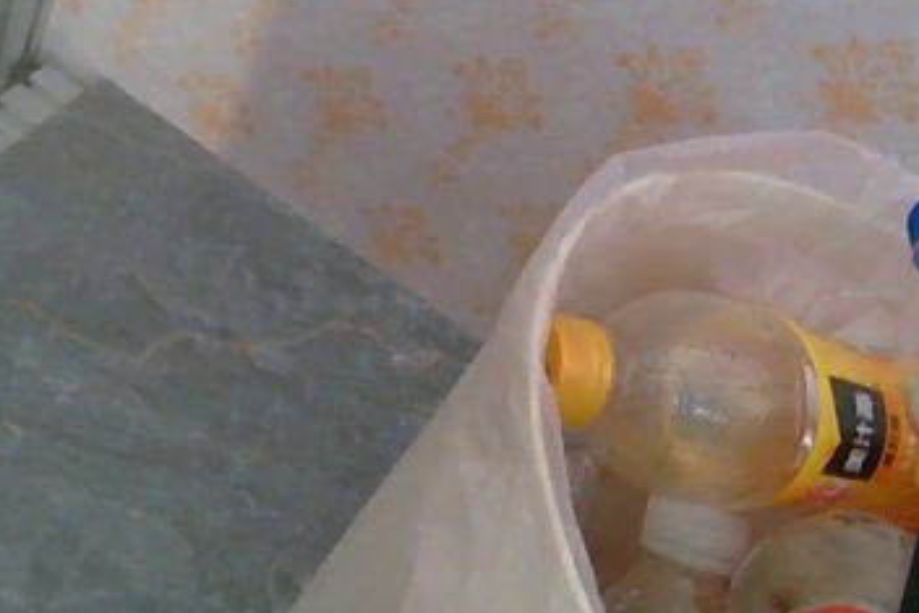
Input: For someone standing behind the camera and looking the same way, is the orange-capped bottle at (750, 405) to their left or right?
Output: right
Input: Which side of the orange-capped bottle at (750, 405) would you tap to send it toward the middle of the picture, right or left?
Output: right
